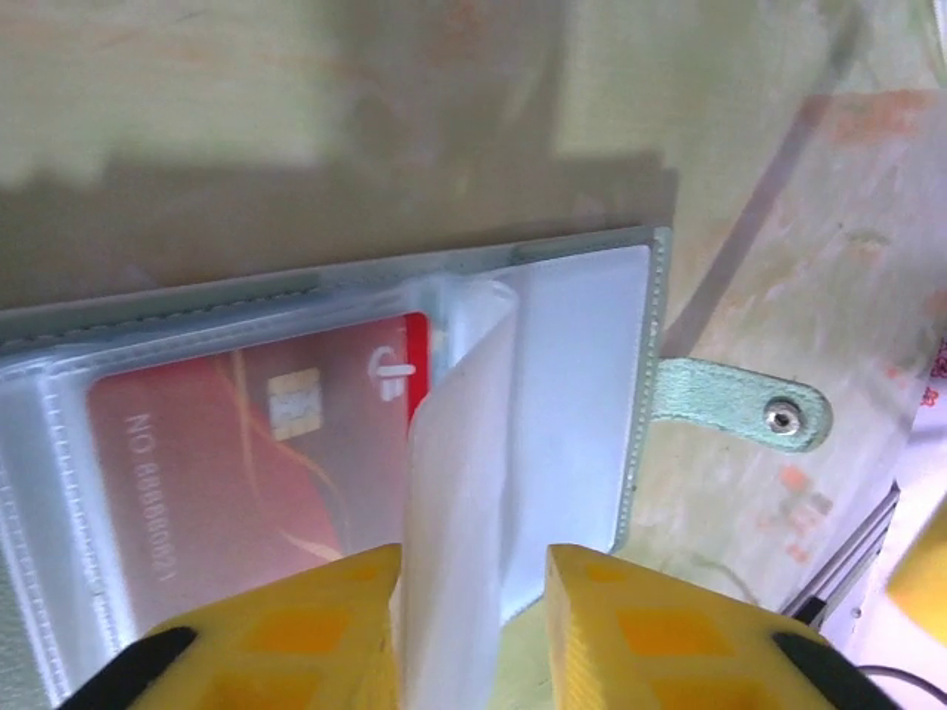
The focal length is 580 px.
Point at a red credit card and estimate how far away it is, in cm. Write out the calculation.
Pixel: (255, 462)
Opposite edges: (109, 507), (406, 444)
Apparent size = sqrt((406 - 109)^2 + (507 - 444)^2) = 304 px
Actual size ≈ 4.8 cm
Distance from the camera = focal length * actual size / apparent size = 580 * 4.8 / 304 = 9.2 cm
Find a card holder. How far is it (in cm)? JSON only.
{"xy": [514, 462], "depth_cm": 13.3}
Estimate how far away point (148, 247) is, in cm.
7.9
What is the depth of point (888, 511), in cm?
56.8
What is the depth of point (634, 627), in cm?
6.9
